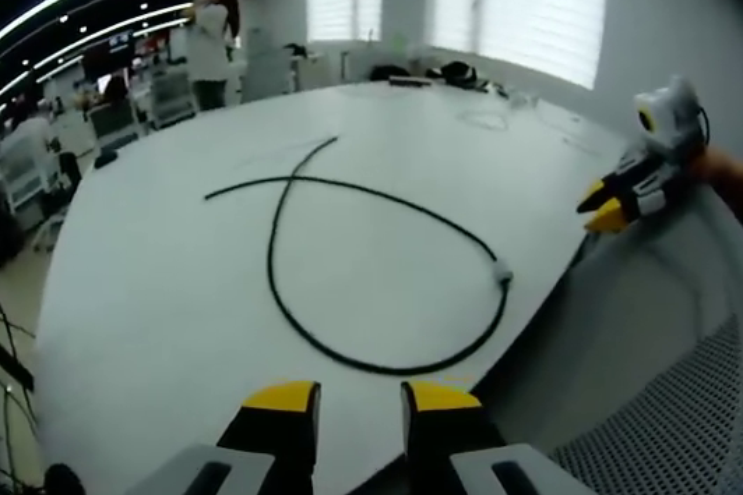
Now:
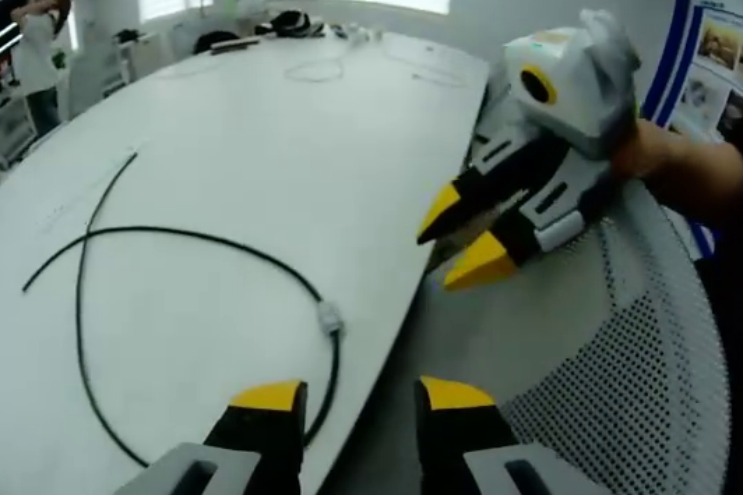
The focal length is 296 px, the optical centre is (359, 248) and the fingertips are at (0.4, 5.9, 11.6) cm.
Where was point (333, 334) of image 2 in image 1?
[503, 282]
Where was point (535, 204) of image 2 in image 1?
[640, 185]
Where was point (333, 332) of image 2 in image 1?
[504, 280]
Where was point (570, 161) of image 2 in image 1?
[663, 167]
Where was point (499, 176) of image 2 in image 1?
[626, 176]
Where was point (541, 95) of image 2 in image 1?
[648, 126]
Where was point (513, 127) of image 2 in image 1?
[637, 152]
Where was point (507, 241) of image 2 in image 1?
[622, 202]
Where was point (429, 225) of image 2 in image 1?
[585, 200]
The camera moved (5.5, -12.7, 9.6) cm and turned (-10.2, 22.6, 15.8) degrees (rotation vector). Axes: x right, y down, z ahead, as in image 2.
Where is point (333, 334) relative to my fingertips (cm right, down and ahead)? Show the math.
Same point in image 1: (503, 282)
Lens distortion: small
With the camera's turn undone = (503, 282) rotated by (10.2, -22.6, -15.8) degrees = (374, 207)
Shift in y = 207 - 334 = -127 px
Pixels from centre = 207 - 248 = -41 px
Depth = (focal length * move down - pixels from centre * move ahead) / shift = (296 * (-12.7) - (-41) * 9.6) / (-127) = (-3759.2 - (-393.6)) / (-127) = -3365.6 / (-127) = 26.5 cm
Right of the camera ~ -2.4 cm
Down from the camera ~ 8.0 cm
From the fingertips = (right, down, depth) - fingertips = (-2.4, 8.0, 26.5) - (0.4, 5.9, 11.6) = (-2.8, 2.1, 14.9) cm
Between the fingers? no
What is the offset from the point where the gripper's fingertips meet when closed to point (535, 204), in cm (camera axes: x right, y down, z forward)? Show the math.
Same point in image 1: (640, 185)
Lens distortion: too large to triangulate
Depth by eye ~ 15.0 cm
Right of the camera ~ 10.3 cm
Down from the camera ~ -2.6 cm
From the fingertips = (right, down, depth) - fingertips = (10.3, -2.6, 15.0) - (0.4, 5.9, 11.6) = (9.9, -8.5, 3.4) cm
Between the fingers? no
